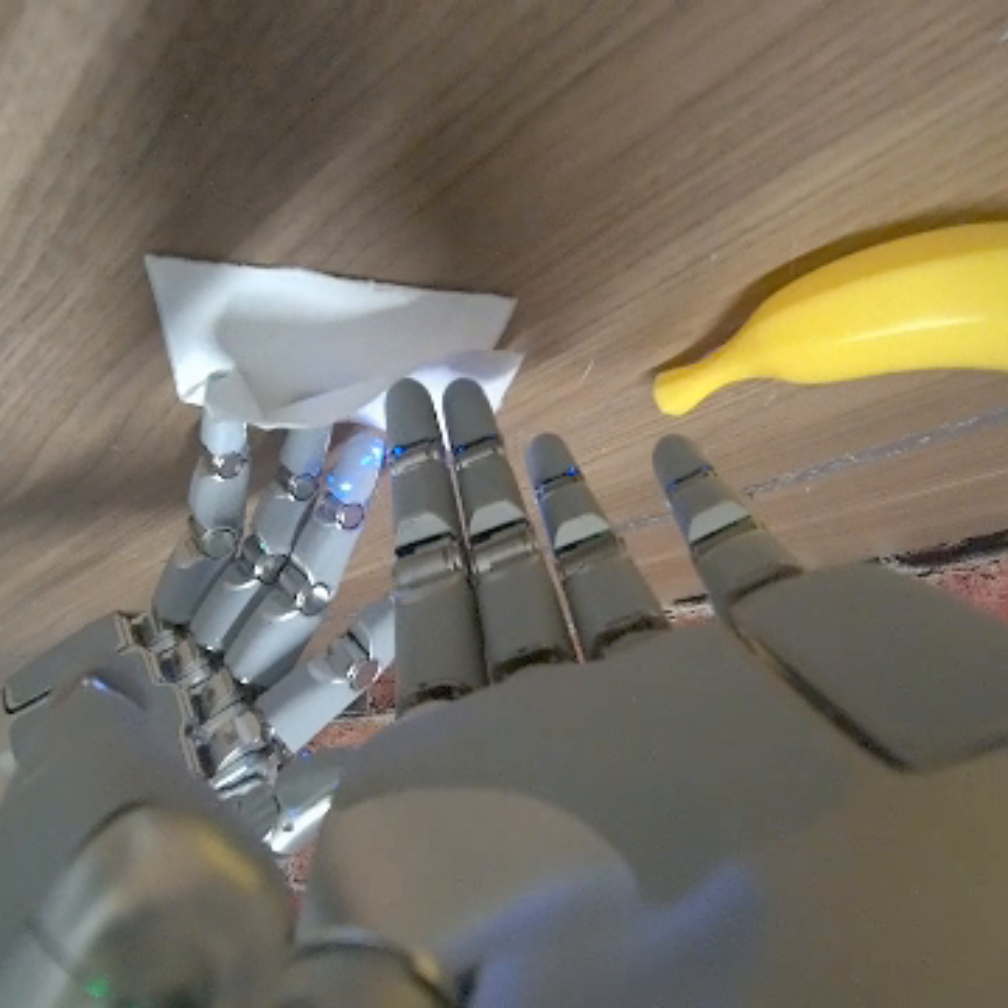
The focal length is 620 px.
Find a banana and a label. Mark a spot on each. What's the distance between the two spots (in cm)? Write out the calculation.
Banana: at (945, 303), depth ≈ 16.6 cm
Label: at (326, 331), depth ≈ 18.2 cm
Gap in the image plane ≈ 16.8 cm
Depth gap = 18.2 − 16.6 = 1.6 cm
Distance = √(gap in the image plane² + depth gap²) = √(16.8² + 1.6²) = 16.9 cm
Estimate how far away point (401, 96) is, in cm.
12.5
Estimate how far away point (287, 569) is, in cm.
22.4
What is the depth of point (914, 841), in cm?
5.1
